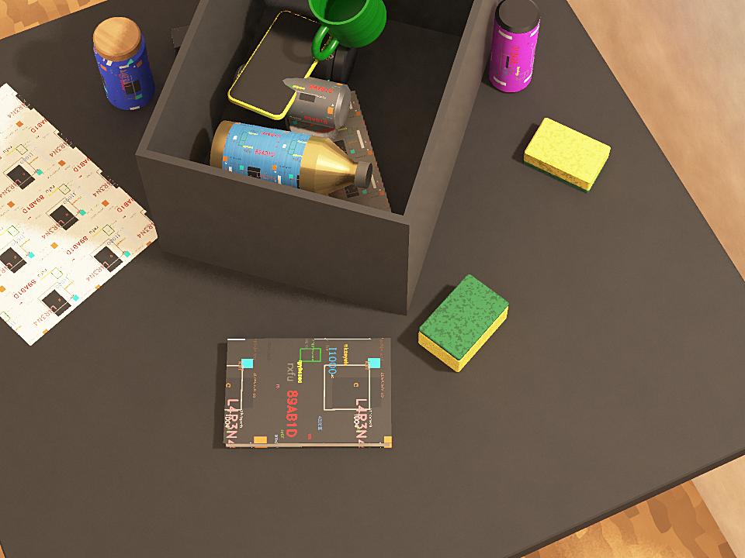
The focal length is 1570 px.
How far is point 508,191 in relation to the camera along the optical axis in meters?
1.88

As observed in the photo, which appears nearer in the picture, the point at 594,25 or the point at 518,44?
the point at 518,44

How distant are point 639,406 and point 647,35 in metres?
0.53

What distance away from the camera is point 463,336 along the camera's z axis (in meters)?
1.75

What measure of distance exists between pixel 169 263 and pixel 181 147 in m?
0.14

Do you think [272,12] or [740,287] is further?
[272,12]

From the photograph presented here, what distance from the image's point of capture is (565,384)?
1.77m

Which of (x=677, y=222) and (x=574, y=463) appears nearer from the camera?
(x=574, y=463)

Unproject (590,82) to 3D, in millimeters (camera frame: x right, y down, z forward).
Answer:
(271, -244, 1952)

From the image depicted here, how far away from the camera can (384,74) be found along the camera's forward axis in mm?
1956

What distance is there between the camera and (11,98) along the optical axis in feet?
6.39

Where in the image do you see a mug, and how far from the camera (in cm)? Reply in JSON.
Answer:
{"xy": [347, 23], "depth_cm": 179.5}

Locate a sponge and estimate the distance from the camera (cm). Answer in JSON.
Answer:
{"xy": [566, 155], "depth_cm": 187.3}

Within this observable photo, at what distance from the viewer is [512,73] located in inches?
74.90

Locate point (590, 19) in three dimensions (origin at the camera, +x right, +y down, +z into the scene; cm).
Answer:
(30.1, -35.9, 217.7)

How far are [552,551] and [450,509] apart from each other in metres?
0.82

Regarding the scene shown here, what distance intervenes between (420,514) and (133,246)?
470mm

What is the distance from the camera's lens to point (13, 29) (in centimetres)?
293.5

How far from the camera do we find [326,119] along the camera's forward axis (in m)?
1.83
